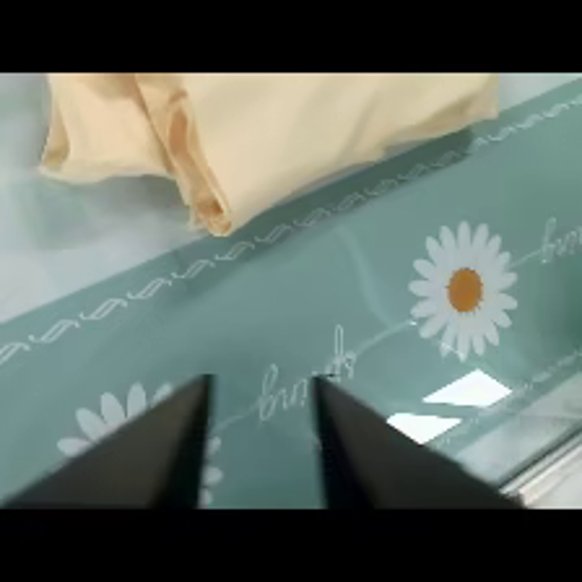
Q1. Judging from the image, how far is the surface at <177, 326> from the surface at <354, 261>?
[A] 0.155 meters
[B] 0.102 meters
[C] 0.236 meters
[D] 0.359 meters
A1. A

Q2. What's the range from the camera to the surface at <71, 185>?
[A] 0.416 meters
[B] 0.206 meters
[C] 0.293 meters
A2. A

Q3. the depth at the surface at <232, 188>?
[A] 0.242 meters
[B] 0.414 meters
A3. B

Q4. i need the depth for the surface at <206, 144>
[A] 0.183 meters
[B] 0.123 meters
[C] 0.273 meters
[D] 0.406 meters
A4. D

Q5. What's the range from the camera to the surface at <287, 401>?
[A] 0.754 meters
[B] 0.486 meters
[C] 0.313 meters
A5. B

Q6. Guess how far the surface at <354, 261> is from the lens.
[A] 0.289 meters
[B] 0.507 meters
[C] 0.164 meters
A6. B

